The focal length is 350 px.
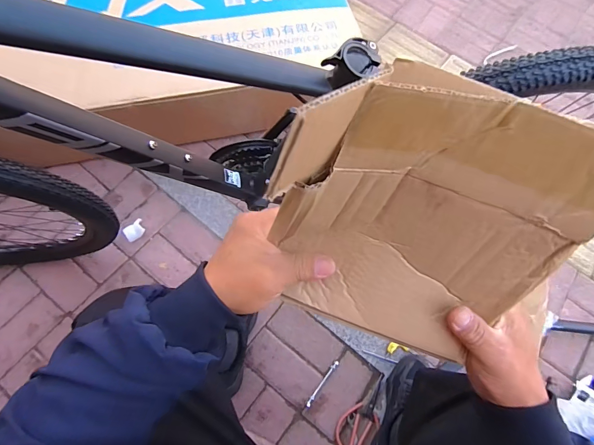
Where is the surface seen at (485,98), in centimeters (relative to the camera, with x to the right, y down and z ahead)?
(10.6, -7.0, 19.8)

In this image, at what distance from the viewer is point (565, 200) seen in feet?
0.778

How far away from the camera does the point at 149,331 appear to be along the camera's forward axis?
11.41 inches

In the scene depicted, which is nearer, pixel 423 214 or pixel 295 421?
pixel 423 214

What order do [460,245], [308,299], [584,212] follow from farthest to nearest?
[308,299] > [460,245] > [584,212]

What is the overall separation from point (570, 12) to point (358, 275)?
174.2 cm

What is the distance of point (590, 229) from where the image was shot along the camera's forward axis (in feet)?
0.804

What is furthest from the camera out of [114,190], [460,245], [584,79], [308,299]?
[114,190]

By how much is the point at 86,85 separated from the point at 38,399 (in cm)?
102.0

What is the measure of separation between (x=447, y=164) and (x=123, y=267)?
0.915 m

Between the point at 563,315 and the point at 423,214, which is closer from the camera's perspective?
the point at 423,214

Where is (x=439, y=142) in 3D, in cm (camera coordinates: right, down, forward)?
(9.3, -5.2, 22.8)

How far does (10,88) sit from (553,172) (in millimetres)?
476

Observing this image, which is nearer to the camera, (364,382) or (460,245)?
(460,245)

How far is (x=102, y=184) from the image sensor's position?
1014 mm

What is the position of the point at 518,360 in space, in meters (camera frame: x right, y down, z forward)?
(0.195, 0.122, 0.308)

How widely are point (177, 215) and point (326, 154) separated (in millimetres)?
854

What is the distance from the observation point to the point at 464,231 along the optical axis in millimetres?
279

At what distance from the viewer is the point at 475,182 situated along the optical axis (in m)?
0.247

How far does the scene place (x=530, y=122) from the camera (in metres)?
0.212

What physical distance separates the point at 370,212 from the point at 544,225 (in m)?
0.123

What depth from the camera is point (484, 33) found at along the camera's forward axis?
135.1 centimetres

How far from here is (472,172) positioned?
0.244 meters
